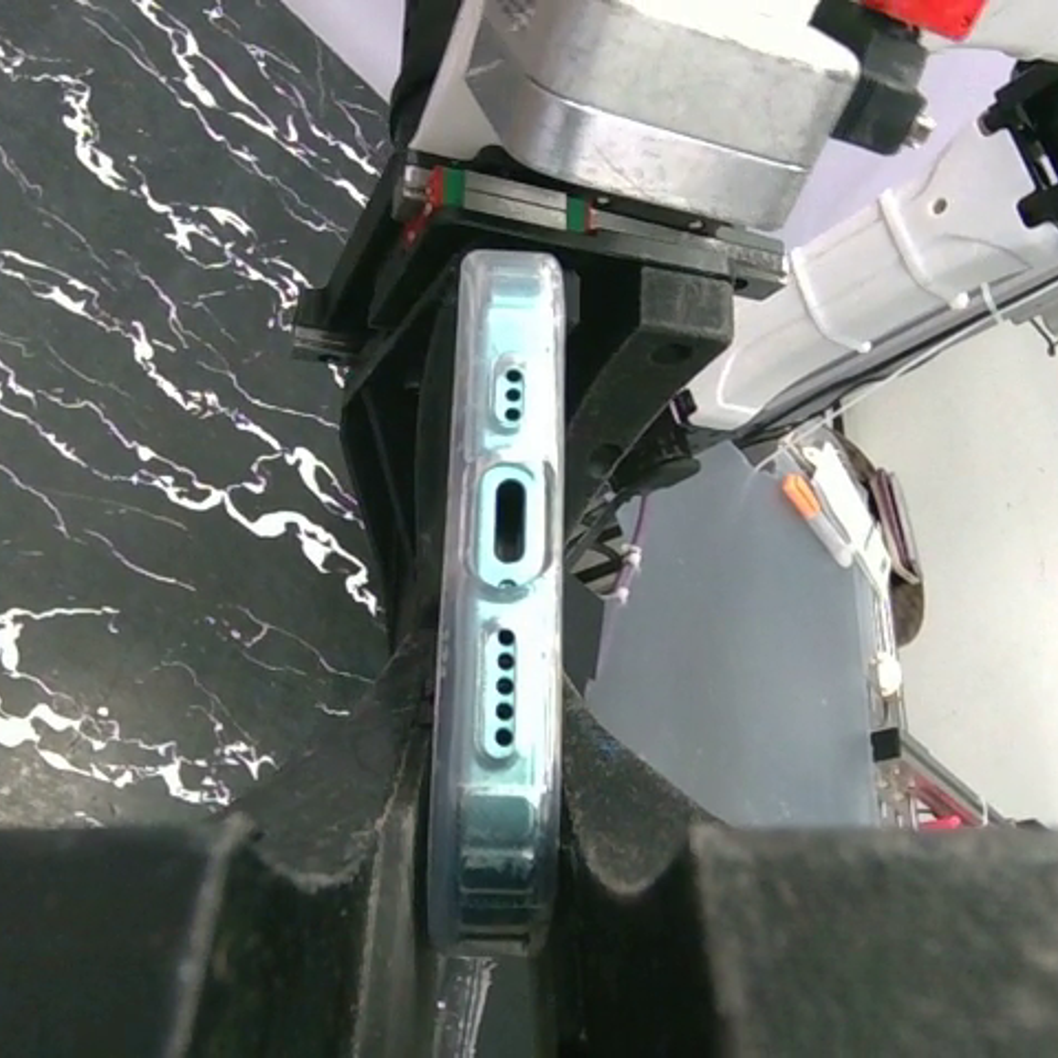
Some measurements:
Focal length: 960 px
Teleop here, how wide is the phone at (503, 578) so I can set the jaws? Measure in cm. Return JSON.
=> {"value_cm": 1.2}
How far off is the phone at (503, 578) from whoever took this picture? Measure in cm. Return JSON.
=> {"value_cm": 8.9}
Along whichever side is longest, how long is the phone at (503, 578)? Measure in cm. Return JSON.
=> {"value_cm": 7.2}
